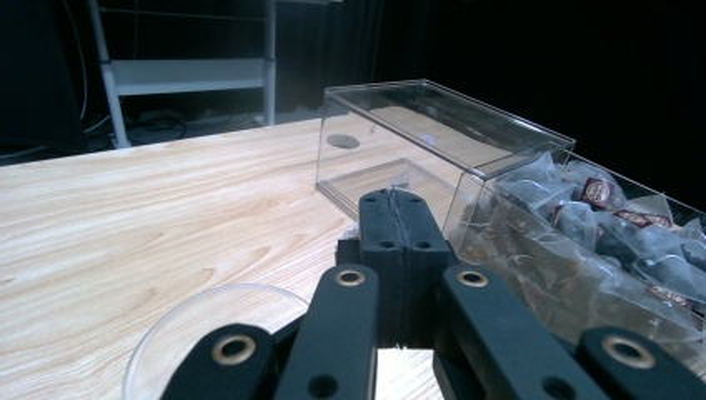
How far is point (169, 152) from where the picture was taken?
The z-distance from the camera to point (169, 152) is 42.5 centimetres.
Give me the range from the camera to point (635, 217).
Along the camera's viewing axis, point (635, 217) is 24.8 centimetres out.
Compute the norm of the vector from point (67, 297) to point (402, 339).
The 3D distance between point (67, 297) and point (402, 339) comes to 26.3 centimetres.
